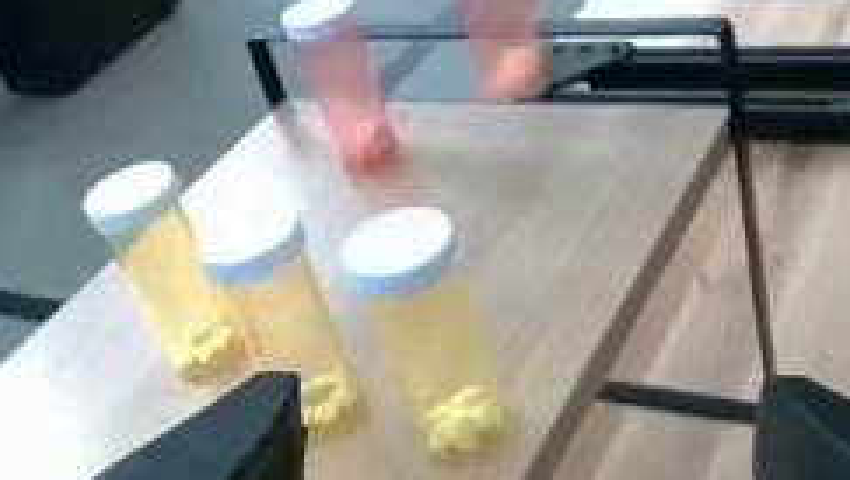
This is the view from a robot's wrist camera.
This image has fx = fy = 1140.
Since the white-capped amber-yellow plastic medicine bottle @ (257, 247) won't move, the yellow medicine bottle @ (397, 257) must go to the left in the image to meet it.
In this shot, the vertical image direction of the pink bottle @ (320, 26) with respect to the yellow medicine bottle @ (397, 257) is up.
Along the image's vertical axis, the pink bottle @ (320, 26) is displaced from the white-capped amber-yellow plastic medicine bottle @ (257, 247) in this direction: up.
